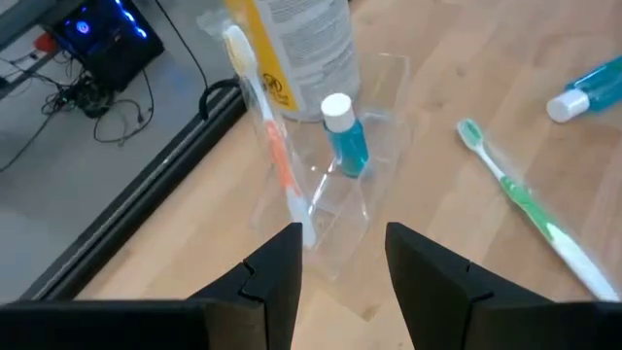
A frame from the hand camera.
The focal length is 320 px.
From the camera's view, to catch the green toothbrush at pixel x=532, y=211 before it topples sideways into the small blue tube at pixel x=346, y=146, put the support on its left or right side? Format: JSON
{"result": "left"}
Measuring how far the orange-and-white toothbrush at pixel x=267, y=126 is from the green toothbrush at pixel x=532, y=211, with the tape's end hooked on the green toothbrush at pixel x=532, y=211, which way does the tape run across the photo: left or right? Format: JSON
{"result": "left"}
